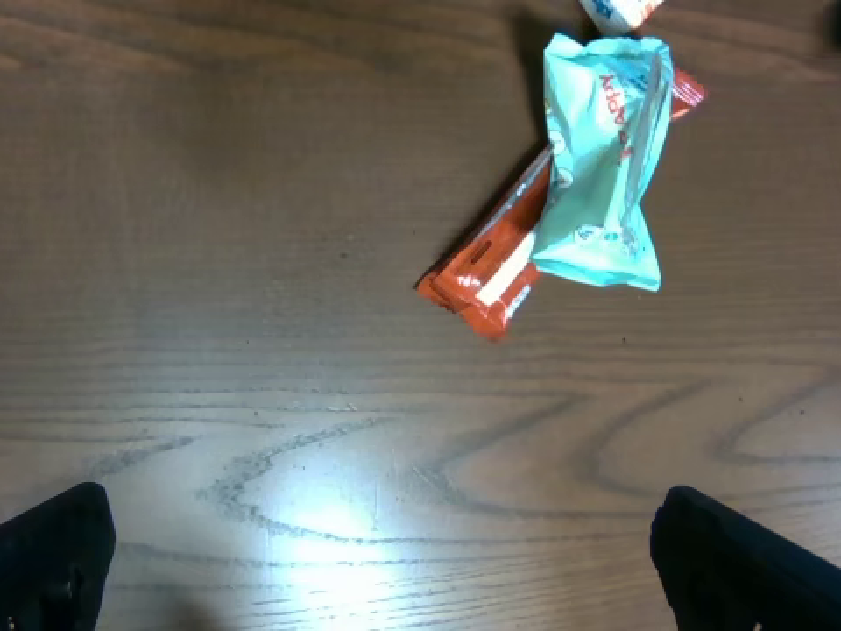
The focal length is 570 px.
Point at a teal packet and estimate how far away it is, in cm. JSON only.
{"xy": [610, 77], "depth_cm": 26.4}
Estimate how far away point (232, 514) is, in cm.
30.2
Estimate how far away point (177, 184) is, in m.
0.276
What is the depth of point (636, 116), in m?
0.263
